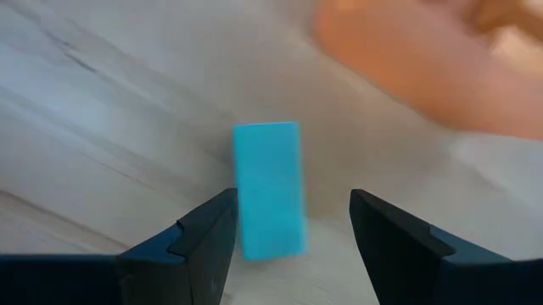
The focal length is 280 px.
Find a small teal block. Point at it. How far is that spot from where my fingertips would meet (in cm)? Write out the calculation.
Where the fingertips would meet: pixel (298, 203), depth ≈ 11.0 cm
Small teal block: pixel (266, 142), depth ≈ 11.4 cm
Ahead = object depth − fingertip depth = 11.4 − 11.0 = 0.4 cm
Right of the fingertips ≈ -1.3 cm
Down from the fingertips ≈ -2.4 cm
Distance = √(ahead² + right² + down²) = √(0.4² + (-1.3)² + (-2.4)²) = 2.8 cm
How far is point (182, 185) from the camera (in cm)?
12.7
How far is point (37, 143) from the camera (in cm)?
11.6
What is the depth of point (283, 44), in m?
0.131
